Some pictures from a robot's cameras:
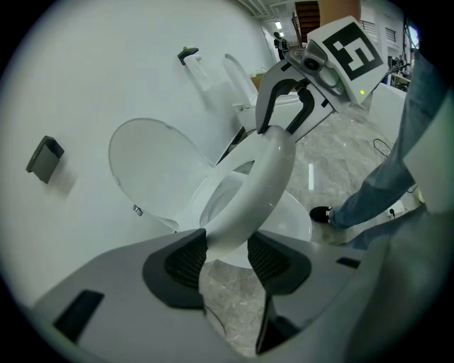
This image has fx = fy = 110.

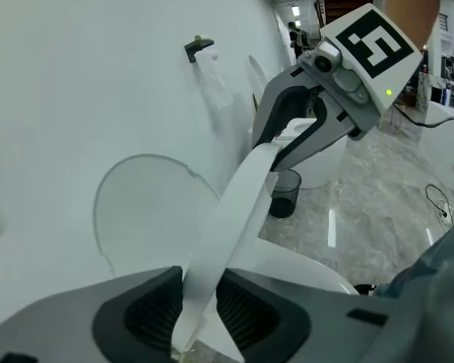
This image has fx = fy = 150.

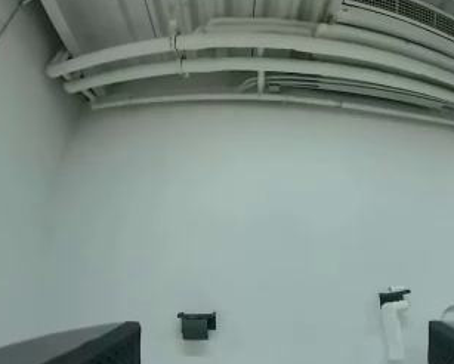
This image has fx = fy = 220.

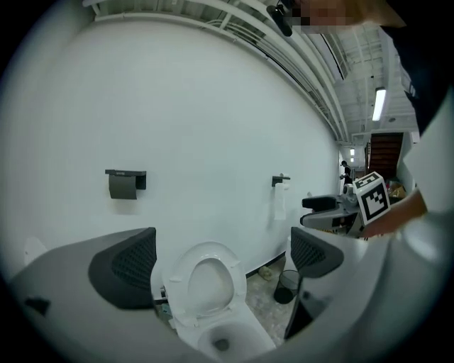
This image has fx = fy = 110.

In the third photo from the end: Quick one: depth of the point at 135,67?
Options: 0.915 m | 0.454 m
0.454 m
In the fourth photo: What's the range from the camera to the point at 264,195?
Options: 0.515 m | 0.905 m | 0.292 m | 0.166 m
0.905 m
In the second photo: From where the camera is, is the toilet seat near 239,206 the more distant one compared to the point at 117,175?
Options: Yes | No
No
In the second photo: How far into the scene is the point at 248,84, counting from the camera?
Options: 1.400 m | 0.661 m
1.400 m
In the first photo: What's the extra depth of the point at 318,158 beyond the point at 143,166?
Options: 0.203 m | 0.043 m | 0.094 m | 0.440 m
0.440 m
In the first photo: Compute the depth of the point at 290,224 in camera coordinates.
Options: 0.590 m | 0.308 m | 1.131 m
0.308 m
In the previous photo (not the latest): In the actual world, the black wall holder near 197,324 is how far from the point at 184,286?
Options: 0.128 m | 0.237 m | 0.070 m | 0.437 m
0.237 m
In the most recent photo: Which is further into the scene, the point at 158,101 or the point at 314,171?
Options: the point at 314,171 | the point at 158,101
the point at 314,171
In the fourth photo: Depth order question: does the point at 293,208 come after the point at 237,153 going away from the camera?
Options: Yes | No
Yes
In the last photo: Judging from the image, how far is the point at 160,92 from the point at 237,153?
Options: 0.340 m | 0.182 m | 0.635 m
0.635 m
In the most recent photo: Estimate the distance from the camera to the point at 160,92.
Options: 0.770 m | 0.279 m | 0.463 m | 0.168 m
0.463 m
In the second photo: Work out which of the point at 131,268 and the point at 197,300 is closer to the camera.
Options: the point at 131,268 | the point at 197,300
the point at 197,300
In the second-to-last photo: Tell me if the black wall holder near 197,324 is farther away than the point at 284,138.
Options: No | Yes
No
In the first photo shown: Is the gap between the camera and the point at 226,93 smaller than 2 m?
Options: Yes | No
Yes
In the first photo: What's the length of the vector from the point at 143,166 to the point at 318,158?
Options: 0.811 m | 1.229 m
1.229 m
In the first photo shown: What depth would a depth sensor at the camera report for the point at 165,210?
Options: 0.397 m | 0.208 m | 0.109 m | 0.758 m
0.397 m
